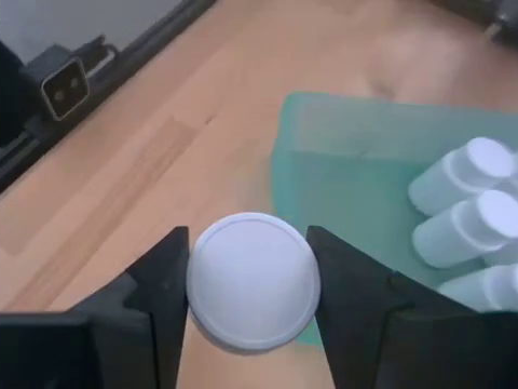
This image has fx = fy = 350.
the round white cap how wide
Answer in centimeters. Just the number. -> 3.4
